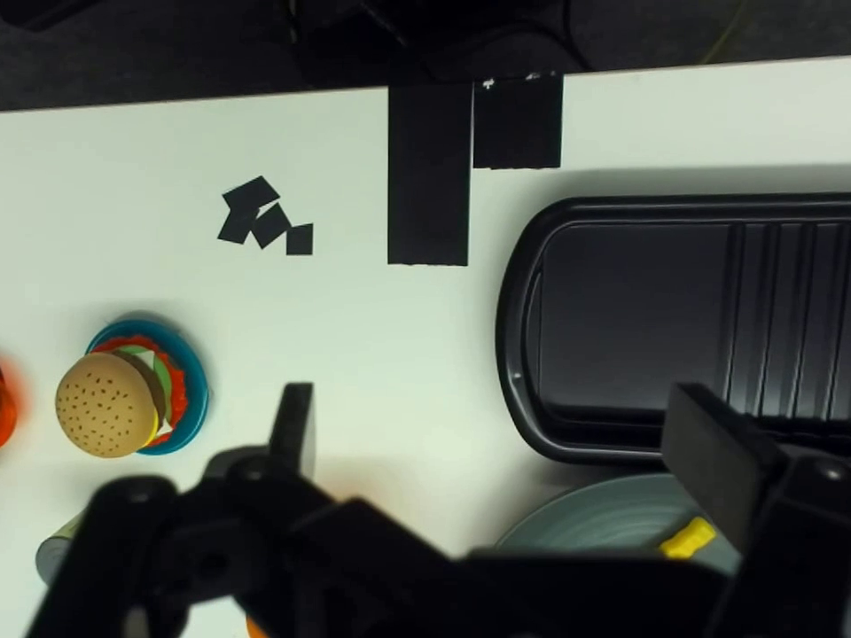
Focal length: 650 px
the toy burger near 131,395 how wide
A gripper closing on the toy burger near 131,395 needs an opening of about 4 in.
